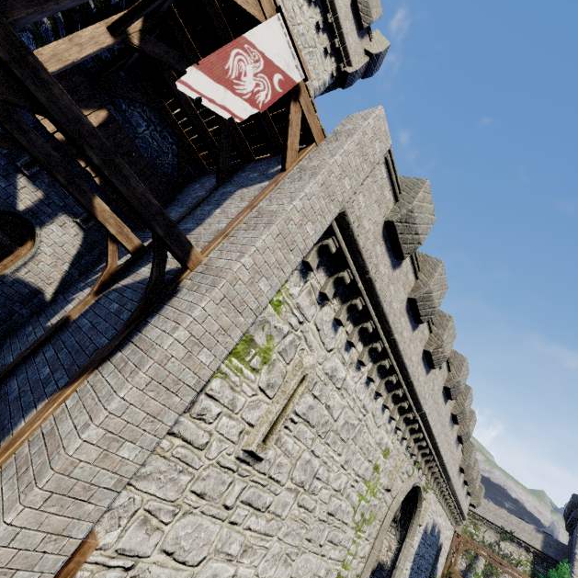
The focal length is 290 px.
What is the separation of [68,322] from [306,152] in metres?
6.39

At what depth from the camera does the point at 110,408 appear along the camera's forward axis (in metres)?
3.59

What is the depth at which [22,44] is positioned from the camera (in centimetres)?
332

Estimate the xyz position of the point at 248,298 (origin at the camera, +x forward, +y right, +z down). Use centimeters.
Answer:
(484, -66, 15)

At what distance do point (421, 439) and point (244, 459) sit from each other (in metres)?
10.9

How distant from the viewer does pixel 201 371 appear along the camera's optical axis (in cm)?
441

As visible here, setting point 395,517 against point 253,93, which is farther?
point 395,517

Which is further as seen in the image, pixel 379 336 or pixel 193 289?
pixel 379 336

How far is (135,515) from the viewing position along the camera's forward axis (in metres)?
4.53

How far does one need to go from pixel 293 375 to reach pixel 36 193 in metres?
8.01

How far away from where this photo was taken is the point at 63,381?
14.8 ft

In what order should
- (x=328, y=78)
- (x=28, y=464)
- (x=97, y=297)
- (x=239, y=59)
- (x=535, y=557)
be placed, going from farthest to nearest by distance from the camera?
(x=535, y=557), (x=328, y=78), (x=97, y=297), (x=239, y=59), (x=28, y=464)

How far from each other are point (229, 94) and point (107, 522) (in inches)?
272

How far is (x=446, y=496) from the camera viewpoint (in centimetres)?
1951

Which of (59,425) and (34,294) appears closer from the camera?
(59,425)

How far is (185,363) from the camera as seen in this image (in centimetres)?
420

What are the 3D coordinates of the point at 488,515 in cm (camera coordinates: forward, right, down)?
(4824, 3276, 3728)

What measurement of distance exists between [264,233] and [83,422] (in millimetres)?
3577

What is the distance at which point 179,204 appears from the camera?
8.96 m

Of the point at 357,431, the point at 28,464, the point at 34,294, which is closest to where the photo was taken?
the point at 28,464

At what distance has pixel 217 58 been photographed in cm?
474

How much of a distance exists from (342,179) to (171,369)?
4.83 metres

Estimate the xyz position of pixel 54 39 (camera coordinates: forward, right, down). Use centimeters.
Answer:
(610, -485, -518)
